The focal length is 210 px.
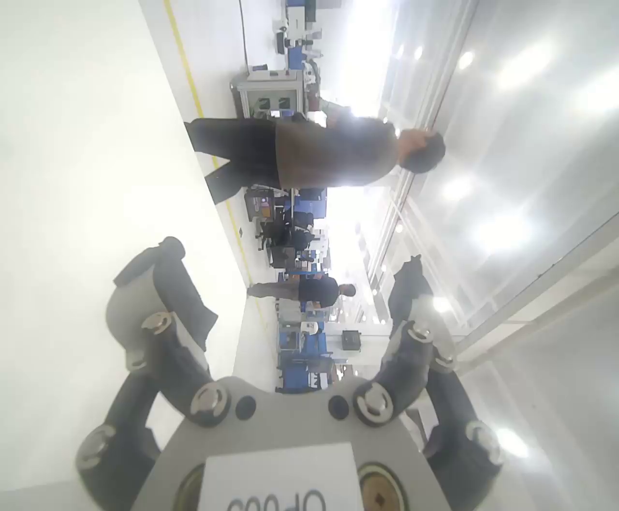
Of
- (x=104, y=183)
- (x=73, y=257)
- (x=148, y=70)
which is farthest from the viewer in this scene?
(x=148, y=70)

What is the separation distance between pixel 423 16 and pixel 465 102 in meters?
2.199

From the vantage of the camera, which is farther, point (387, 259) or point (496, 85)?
point (387, 259)

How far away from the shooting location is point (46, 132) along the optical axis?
0.794 feet

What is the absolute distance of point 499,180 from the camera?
3319 mm

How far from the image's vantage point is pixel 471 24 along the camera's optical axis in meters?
3.552

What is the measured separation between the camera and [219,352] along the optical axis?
2.573 ft

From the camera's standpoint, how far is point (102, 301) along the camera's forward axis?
0.310 meters

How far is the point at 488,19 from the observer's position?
3272 millimetres

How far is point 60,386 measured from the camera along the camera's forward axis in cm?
25.2

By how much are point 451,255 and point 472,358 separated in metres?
1.985

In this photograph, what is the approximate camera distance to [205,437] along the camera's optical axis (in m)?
0.055

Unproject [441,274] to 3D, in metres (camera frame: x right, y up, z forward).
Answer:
(3.100, -0.444, 4.637)

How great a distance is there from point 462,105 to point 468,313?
3.797 metres

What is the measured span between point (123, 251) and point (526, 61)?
485.2 cm

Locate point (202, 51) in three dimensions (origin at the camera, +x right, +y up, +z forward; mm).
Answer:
(-955, 2032, 2160)

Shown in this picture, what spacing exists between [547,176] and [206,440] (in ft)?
14.090

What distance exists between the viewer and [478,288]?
151.26 inches

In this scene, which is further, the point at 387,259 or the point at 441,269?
the point at 387,259

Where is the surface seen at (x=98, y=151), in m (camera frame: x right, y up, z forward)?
(-0.285, 0.147, 0.308)

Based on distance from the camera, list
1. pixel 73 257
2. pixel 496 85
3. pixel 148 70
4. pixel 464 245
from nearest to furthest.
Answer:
pixel 73 257
pixel 148 70
pixel 496 85
pixel 464 245

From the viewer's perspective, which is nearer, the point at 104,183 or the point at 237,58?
the point at 104,183

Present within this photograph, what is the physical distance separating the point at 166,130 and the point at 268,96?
2.958 m
